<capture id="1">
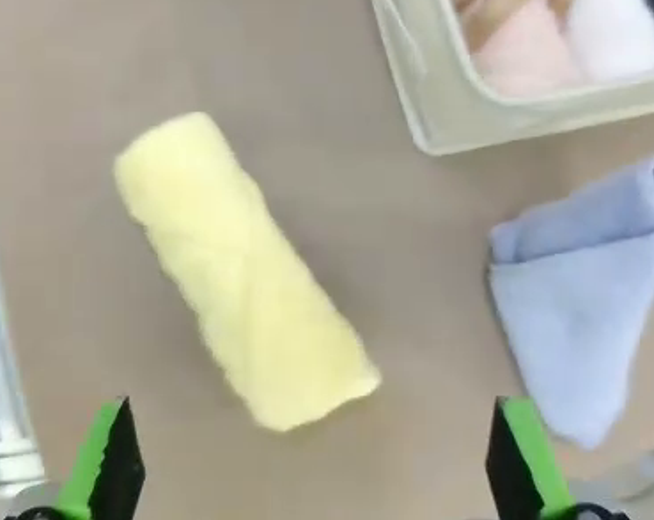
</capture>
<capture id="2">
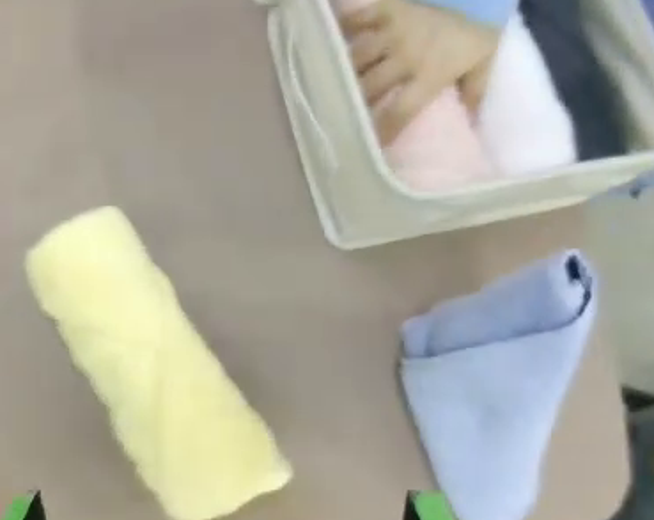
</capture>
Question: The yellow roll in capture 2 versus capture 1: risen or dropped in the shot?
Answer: dropped

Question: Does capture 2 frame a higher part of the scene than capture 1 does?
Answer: yes

